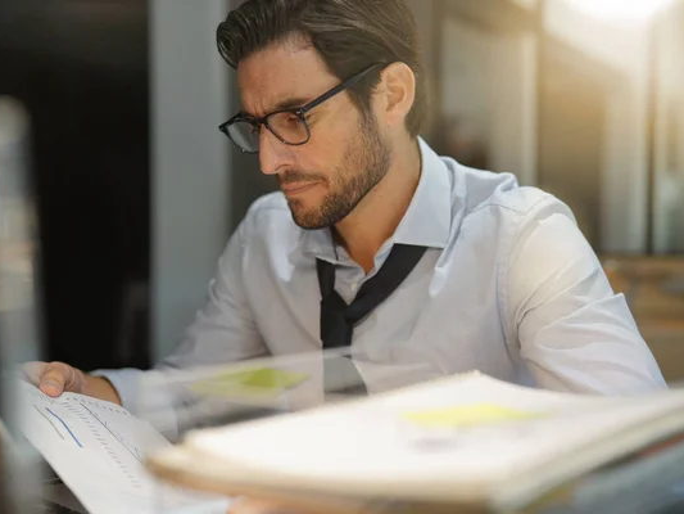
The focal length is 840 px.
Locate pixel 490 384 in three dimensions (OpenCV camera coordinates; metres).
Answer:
(0.14, 0.12, 0.78)

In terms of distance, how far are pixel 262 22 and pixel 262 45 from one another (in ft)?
0.09

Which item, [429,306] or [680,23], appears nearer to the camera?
[429,306]

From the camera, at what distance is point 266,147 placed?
106 cm

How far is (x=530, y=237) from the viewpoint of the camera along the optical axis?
1.14m

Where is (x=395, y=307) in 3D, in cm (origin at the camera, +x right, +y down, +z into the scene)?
(7, 7, 111)

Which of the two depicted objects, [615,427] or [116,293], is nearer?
[615,427]

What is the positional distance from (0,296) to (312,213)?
1.64 ft

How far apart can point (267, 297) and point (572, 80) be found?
1.82ft

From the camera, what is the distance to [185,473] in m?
0.58

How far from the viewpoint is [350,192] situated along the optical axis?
1117mm

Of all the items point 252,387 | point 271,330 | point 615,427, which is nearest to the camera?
point 615,427

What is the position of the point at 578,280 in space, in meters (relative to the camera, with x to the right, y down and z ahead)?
(0.30, 0.03, 1.06)

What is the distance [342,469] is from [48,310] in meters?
0.62

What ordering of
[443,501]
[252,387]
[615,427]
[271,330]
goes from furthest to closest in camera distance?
[271,330], [252,387], [615,427], [443,501]

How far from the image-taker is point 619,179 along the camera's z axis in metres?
1.27

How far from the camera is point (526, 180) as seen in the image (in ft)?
3.96

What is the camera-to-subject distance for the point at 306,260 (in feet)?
4.10

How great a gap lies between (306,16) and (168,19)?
0.24m

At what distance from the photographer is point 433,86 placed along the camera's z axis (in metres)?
1.17

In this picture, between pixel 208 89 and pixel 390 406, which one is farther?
pixel 208 89

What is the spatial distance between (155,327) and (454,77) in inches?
22.2

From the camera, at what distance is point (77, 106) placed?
1.08 m
